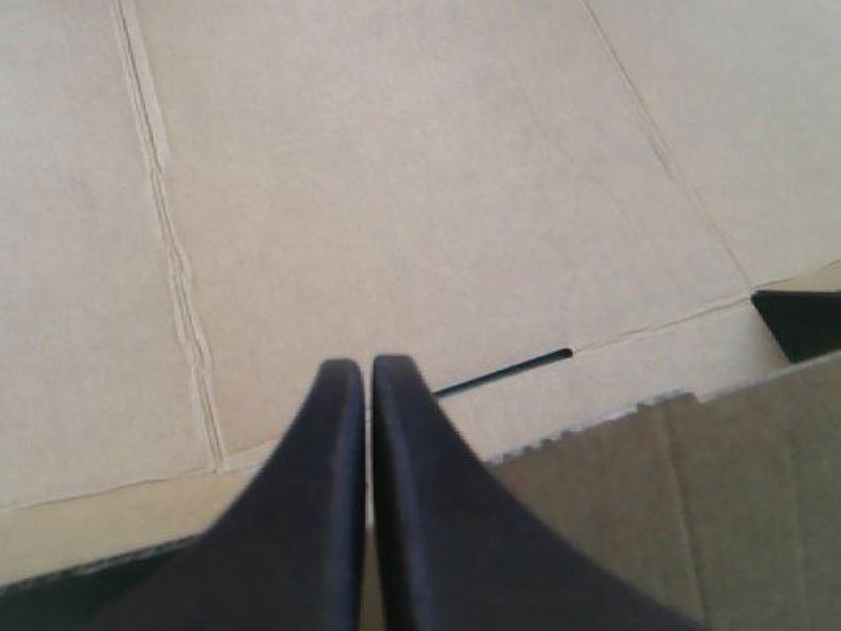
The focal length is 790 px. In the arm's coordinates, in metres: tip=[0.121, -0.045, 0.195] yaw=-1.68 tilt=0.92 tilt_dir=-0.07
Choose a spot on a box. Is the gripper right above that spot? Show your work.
Box: at (382, 106)
Where the gripper would land: (399, 554)
Error right in the picture ≈ 0.003 m
Error up in the picture ≈ 0.168 m
Picture right, in the arm's axes = (cos(yaw), sin(yaw)) = (cos(-1.68), sin(-1.68)) = (-0.109, -0.994)
Picture up, in the arm's axes = (-sin(yaw), cos(yaw)) = (0.994, -0.109)
Move = error right * picture right + error up * picture up = 0.003 * (-0.109, -0.994) + 0.168 * (0.994, -0.109) = (0.167, -0.021) m
Target = tip + move = (0.121, -0.045) + (0.167, -0.021) = (0.288, -0.066) m
Distance to move = sqrt(0.167^2 + (-0.021)^2) = 0.168 m
Lined up (within 0.02 m)? 0.168 >= 0.02, so no
